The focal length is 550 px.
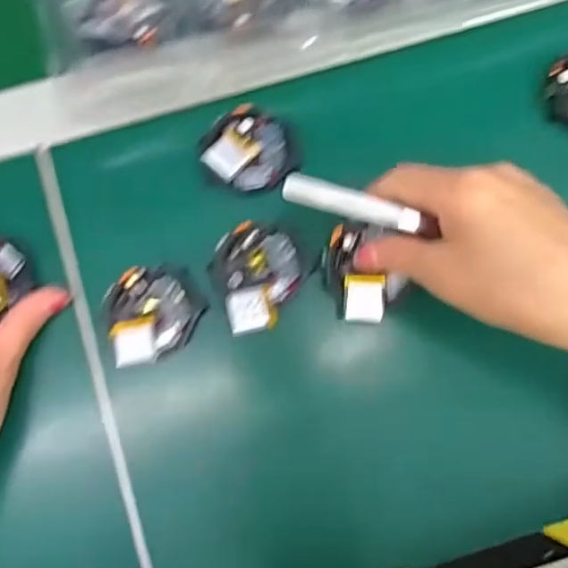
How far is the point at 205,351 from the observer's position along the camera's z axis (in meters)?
0.549

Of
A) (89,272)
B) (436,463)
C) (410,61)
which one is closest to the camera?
(89,272)

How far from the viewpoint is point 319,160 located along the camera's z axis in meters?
0.371

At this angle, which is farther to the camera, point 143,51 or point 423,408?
point 423,408

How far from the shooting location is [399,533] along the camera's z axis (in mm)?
527

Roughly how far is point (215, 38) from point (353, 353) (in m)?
0.344

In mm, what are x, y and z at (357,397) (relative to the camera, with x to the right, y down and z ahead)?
(72, 114, 561)

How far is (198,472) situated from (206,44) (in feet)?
1.274

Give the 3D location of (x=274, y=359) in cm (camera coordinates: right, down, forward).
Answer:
(-1.1, 7.7, 56.6)

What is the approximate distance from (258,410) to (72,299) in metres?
0.299

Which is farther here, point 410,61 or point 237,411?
point 237,411

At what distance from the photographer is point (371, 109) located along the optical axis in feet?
1.205

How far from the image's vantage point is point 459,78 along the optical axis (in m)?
0.361

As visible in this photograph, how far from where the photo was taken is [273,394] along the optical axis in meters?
0.563

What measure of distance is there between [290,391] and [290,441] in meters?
0.049

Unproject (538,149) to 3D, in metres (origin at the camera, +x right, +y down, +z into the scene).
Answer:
(0.168, -0.089, 0.376)

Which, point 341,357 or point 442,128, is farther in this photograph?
point 341,357

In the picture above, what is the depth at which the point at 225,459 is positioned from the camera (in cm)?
54.3

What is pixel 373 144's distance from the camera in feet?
1.234

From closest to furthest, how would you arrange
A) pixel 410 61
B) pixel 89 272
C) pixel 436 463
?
pixel 89 272 → pixel 410 61 → pixel 436 463

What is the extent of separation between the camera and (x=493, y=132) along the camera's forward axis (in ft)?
1.219

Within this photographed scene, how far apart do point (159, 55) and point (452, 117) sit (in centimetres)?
19.2
